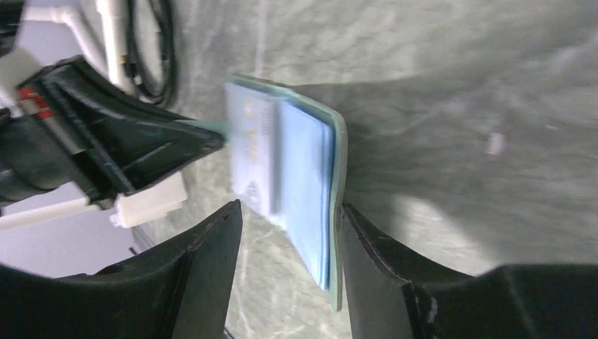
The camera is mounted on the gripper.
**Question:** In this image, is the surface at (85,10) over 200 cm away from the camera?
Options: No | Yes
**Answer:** No

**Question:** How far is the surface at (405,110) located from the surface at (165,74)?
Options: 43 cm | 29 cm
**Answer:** 29 cm

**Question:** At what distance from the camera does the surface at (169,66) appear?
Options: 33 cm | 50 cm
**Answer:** 33 cm

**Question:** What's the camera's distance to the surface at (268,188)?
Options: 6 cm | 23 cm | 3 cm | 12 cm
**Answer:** 23 cm

